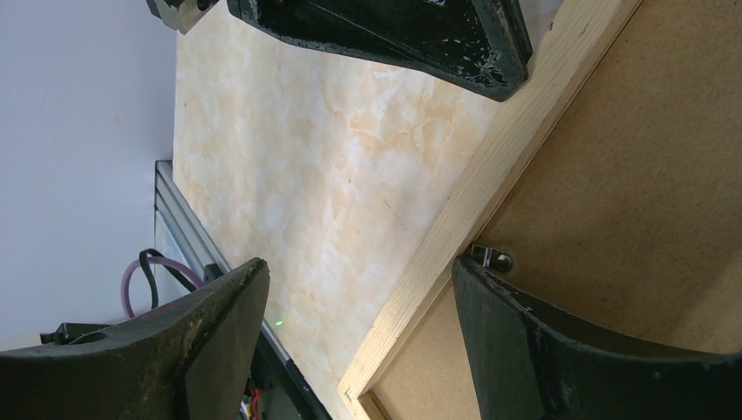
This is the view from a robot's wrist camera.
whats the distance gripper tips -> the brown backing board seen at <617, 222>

About 8.7 cm from the brown backing board seen at <617, 222>.

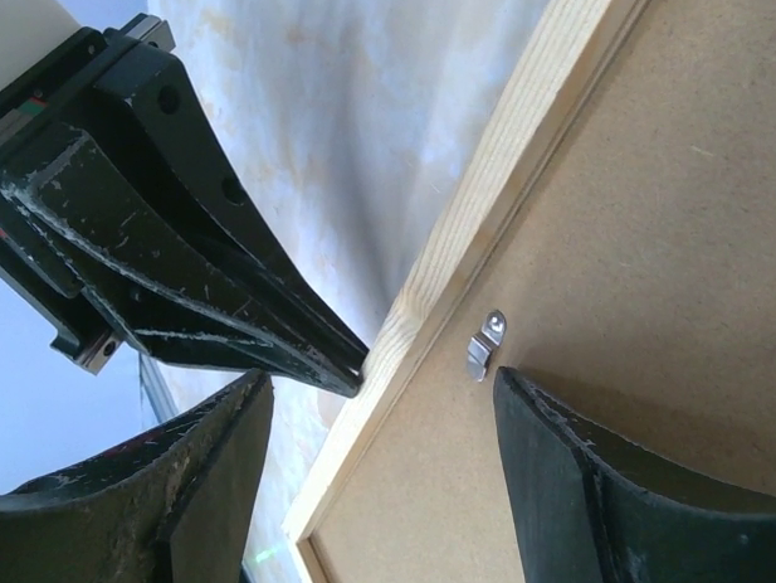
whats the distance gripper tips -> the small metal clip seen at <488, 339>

About 3.3 cm from the small metal clip seen at <488, 339>.

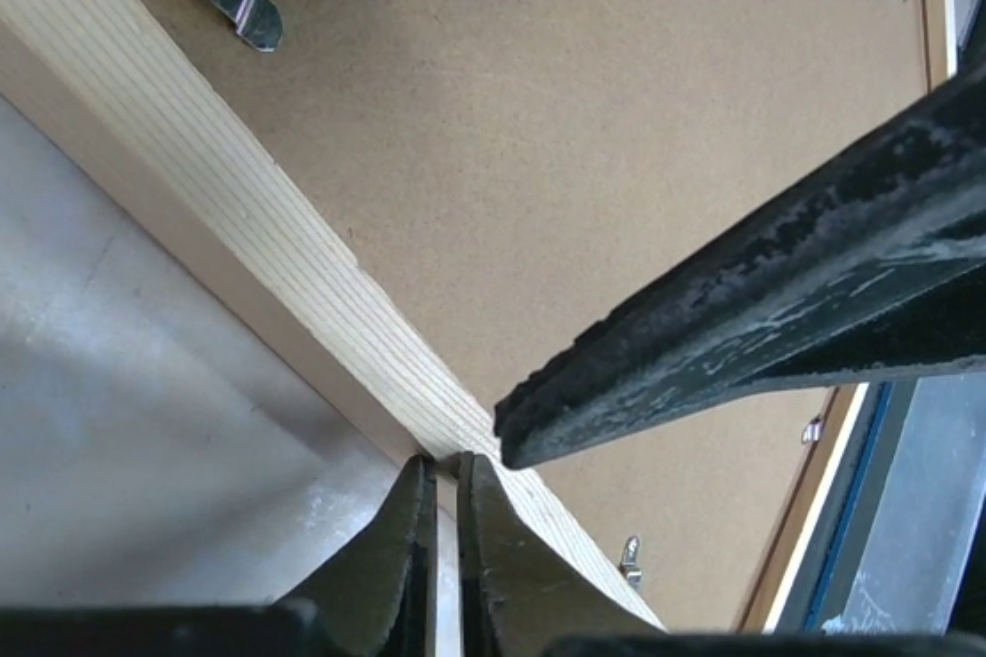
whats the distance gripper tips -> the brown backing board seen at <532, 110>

About 8.2 cm from the brown backing board seen at <532, 110>.

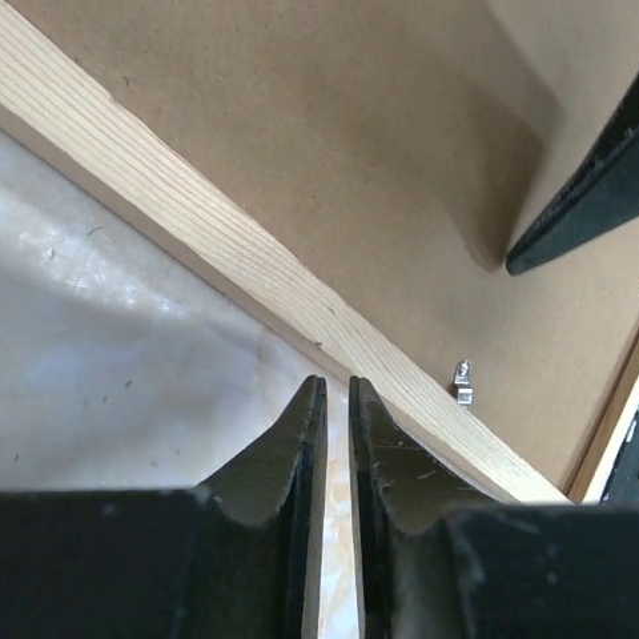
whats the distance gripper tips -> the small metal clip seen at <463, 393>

About 7.4 cm from the small metal clip seen at <463, 393>.

